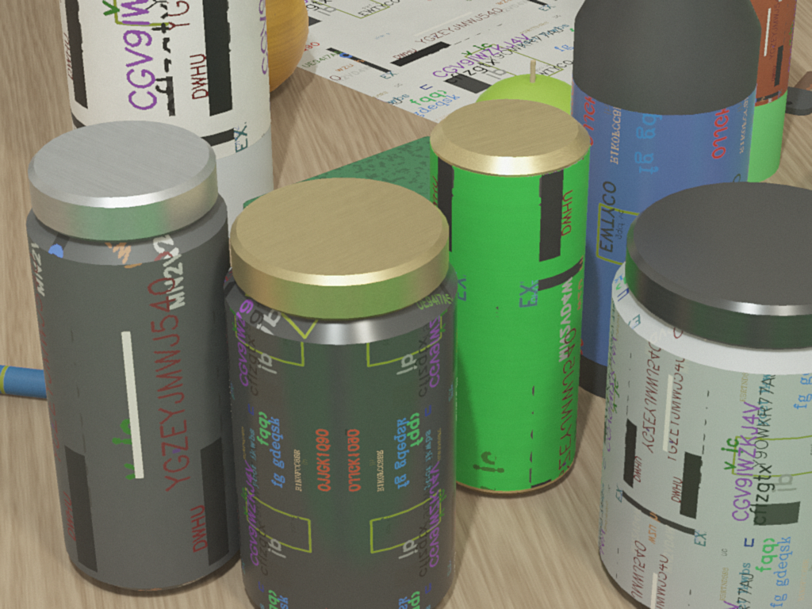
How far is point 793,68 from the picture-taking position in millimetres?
999

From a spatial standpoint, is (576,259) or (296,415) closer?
(296,415)

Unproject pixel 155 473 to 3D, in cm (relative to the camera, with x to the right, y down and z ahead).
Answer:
(-7.9, 5.4, 60.4)

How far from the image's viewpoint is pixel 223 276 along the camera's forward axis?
59.1 centimetres

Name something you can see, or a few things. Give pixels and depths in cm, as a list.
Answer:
- can [515, 285]: 63.0 cm

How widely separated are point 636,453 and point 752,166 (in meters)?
0.319

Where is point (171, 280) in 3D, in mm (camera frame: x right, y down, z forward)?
(-70, -7, 572)

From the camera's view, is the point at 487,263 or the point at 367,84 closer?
the point at 487,263

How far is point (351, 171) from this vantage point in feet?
2.661

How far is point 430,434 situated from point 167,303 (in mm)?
89

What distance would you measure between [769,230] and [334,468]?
6.03 inches

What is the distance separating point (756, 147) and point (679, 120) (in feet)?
0.723

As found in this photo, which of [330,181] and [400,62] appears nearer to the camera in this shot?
[330,181]

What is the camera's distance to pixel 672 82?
2.160 ft

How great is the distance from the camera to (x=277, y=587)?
604 millimetres

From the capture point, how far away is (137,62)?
31.18 inches

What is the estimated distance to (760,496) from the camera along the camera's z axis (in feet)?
1.897

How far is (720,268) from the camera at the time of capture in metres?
0.569
